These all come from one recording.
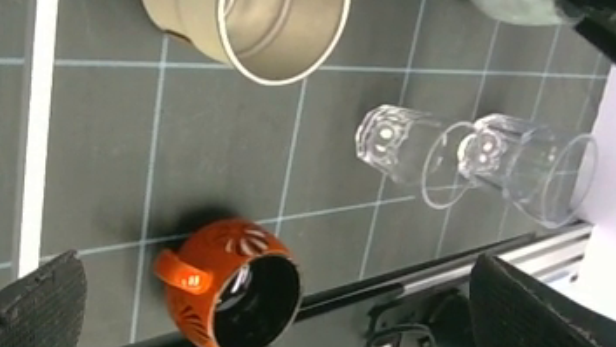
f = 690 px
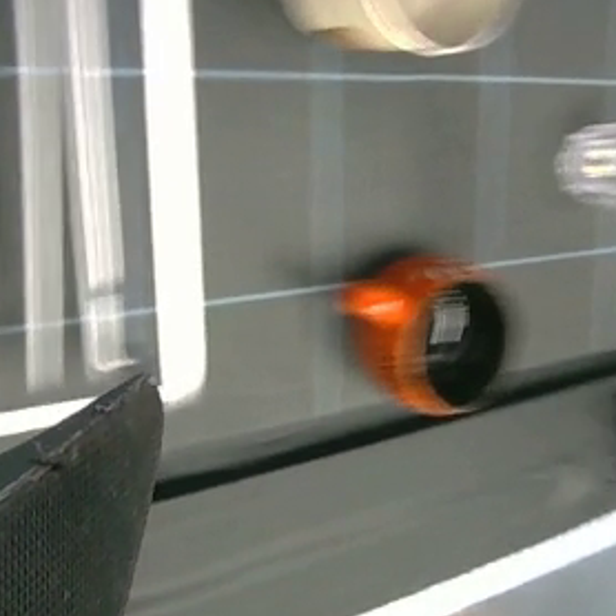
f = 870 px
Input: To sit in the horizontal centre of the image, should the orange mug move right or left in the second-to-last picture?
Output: Right.
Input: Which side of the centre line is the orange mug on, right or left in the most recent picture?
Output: Right.
